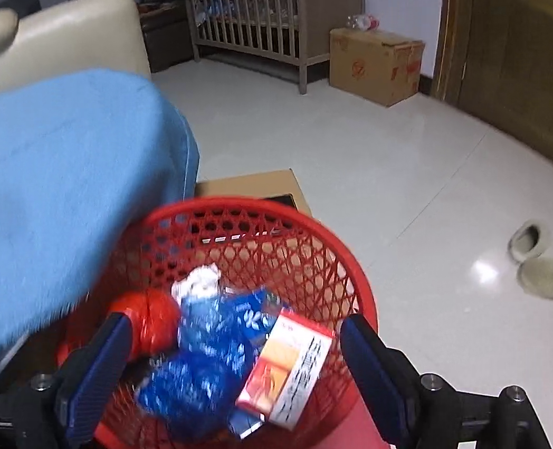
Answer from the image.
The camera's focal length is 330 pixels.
* **camera range gap the surface at (415, 54) over the surface at (241, 242):** 136.9 cm
* **direct distance the surface at (325, 65)–the surface at (266, 118):** 76.4 cm
* **Distance (the surface at (124, 105), the surface at (241, 242)):** 25.2 cm
* **the surface at (124, 105) depth from viewpoint:** 38.2 cm
* **distance from camera to the surface at (133, 435):** 18.1 cm
* **estimated depth of the surface at (266, 118):** 165.4 cm
* **distance between the surface at (269, 177) and the surface at (415, 54):** 176.8 cm
